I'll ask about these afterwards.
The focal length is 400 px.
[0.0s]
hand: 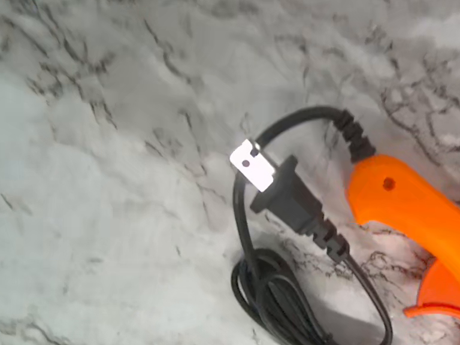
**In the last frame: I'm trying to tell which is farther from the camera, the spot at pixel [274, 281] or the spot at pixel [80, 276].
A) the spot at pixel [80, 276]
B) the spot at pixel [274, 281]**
A

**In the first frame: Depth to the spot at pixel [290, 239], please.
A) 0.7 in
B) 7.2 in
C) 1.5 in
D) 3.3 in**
B

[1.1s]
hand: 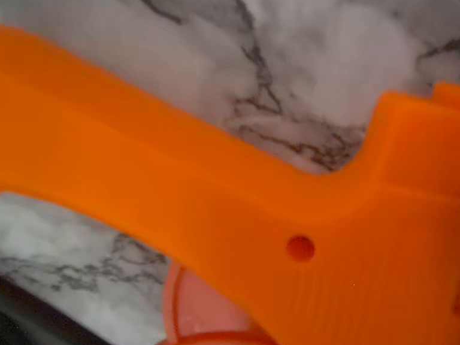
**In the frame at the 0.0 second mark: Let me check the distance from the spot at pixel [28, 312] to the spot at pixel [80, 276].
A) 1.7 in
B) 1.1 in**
B

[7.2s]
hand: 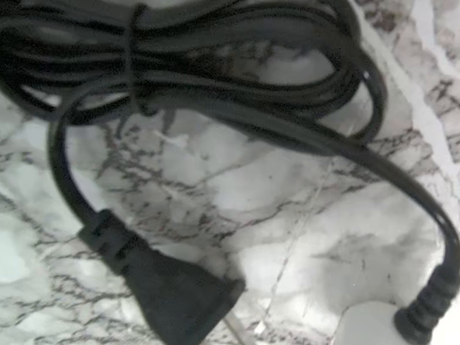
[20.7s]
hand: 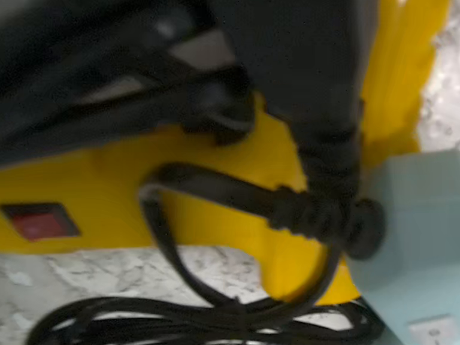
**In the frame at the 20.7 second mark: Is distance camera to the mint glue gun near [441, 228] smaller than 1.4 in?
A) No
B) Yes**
A

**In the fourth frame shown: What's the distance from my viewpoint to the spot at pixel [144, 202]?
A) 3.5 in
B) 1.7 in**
A

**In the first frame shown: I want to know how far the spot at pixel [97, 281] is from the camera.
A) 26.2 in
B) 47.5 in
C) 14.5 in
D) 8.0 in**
D

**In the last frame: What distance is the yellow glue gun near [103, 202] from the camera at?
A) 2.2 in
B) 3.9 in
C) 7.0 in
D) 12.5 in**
B

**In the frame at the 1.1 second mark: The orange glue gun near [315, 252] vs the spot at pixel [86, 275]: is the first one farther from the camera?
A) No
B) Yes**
A

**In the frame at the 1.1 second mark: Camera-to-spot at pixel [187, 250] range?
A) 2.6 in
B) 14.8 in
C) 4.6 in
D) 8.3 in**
A

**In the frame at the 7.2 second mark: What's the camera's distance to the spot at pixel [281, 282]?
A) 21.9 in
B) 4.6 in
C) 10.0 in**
B

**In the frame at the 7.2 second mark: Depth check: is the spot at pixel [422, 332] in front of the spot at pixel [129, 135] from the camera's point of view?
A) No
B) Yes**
B

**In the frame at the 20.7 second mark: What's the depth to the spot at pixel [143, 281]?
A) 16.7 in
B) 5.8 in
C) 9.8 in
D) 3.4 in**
B

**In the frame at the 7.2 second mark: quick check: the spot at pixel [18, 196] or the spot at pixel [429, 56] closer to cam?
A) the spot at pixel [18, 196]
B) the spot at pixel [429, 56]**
B

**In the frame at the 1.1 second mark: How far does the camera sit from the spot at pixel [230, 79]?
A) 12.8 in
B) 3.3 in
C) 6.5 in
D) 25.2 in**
B

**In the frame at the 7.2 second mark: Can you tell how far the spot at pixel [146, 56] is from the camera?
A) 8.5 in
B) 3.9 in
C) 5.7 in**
B

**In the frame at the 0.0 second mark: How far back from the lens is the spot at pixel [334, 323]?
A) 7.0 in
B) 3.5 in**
A

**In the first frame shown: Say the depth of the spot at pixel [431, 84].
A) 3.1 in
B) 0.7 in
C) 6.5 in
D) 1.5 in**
C

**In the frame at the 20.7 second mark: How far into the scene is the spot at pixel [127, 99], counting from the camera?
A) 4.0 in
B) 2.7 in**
B

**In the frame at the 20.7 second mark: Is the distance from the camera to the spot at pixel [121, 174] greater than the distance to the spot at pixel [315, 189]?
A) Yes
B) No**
A

